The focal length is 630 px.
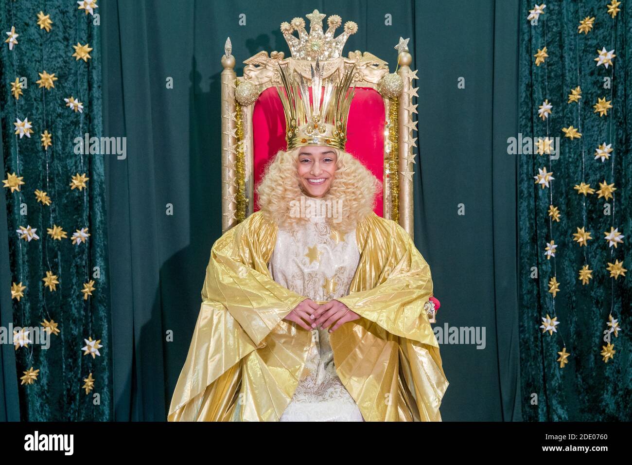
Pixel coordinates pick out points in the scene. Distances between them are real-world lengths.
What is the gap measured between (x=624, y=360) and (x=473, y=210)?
41.6 inches

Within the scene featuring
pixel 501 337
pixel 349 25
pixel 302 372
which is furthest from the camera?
pixel 501 337

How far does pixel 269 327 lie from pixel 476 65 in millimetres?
1876

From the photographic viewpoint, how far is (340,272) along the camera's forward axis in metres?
2.54

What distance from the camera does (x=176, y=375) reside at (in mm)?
3283

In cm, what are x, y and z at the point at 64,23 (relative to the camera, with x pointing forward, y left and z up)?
(311, 124, 103)

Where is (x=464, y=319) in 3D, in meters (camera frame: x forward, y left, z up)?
(3.34, -0.79, -0.46)

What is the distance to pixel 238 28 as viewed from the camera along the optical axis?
3.29 m

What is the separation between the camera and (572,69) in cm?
320

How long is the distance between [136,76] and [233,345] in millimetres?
1611

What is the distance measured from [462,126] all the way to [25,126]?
2.20 m

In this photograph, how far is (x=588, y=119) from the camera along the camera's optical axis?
3203mm

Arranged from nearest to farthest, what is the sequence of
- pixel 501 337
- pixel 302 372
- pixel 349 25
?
pixel 302 372 → pixel 349 25 → pixel 501 337

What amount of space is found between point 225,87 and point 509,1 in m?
1.53

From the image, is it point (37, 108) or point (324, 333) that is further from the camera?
point (37, 108)

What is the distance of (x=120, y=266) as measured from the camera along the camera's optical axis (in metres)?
3.20

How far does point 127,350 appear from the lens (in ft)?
10.5

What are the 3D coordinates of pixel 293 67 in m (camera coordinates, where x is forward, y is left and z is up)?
(2.70, 0.10, 0.71)

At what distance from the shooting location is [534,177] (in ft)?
10.6

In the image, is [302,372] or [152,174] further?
[152,174]

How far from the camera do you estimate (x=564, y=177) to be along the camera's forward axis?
127 inches

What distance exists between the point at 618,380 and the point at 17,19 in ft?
11.4
